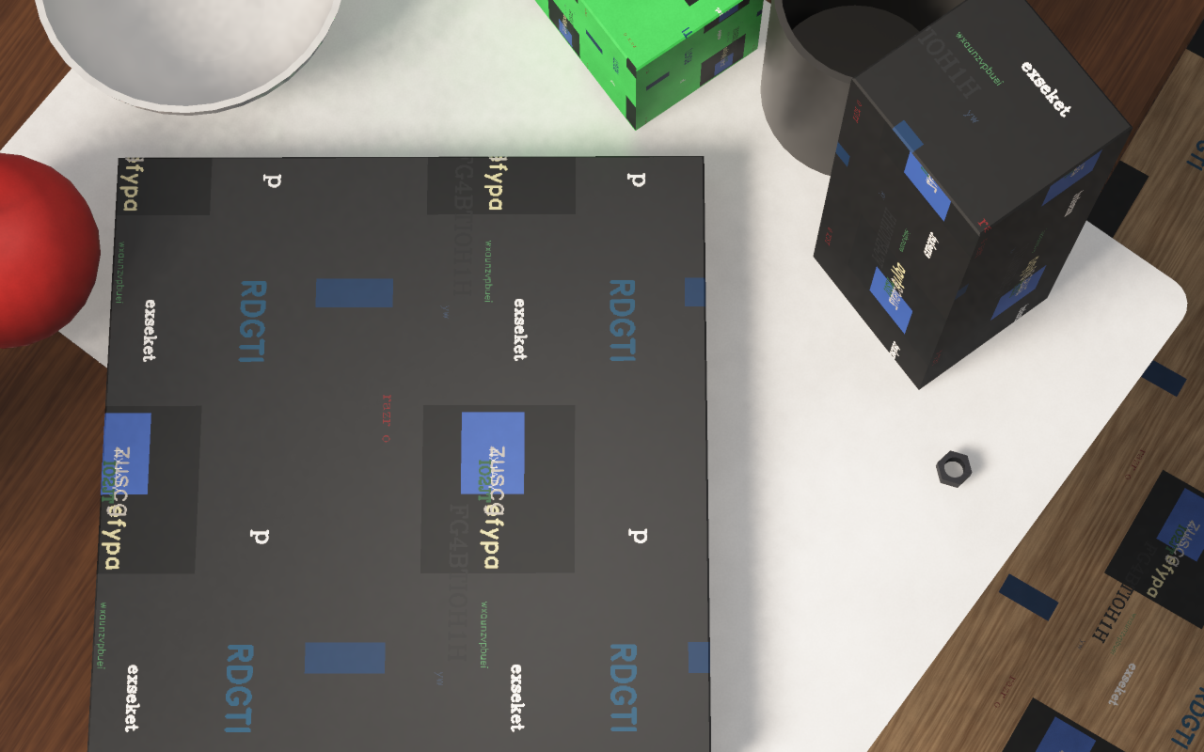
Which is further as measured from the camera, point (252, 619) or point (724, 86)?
point (724, 86)

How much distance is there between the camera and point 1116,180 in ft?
6.977

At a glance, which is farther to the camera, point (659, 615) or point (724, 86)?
point (724, 86)

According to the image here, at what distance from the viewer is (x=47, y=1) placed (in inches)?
44.48

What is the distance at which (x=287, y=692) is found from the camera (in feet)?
3.493

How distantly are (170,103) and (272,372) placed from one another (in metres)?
0.127

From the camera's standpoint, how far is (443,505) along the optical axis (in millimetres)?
1085

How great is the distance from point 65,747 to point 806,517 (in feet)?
1.035

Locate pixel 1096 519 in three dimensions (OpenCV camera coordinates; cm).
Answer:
(37.8, 11.0, 205.1)

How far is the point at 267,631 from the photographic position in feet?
3.516

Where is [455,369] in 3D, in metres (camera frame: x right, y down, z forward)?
(-0.060, -0.003, 1.101)

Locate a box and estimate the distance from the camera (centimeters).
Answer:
(963, 180), 93.7 centimeters

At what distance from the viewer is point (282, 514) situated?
108.5 cm

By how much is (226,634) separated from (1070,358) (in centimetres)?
36.8

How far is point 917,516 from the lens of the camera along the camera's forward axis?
3.633 feet

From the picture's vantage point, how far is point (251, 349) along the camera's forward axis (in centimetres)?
110.4

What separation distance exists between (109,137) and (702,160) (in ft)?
0.840
